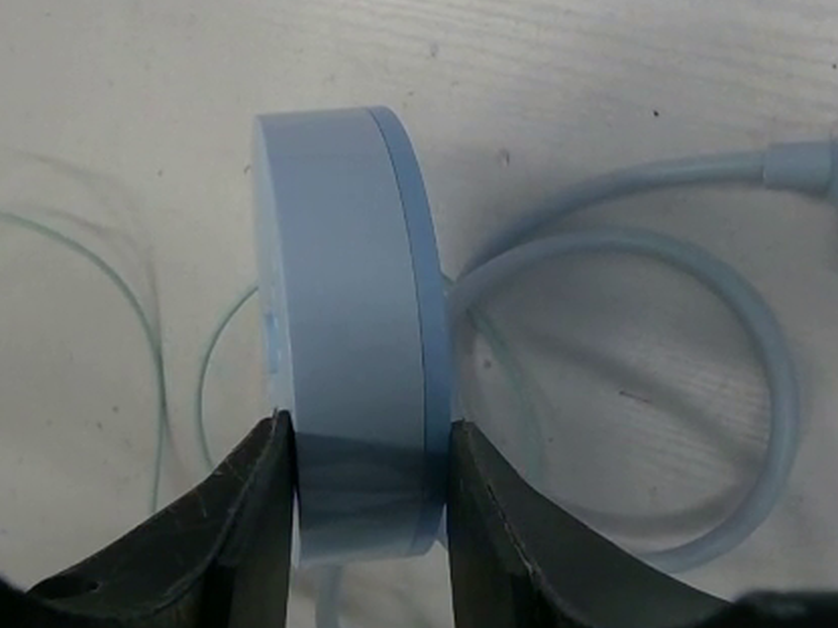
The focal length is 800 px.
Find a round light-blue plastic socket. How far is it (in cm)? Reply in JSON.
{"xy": [352, 291], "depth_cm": 13.7}
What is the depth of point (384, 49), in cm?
25.7
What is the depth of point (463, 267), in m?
0.26
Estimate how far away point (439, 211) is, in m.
0.26
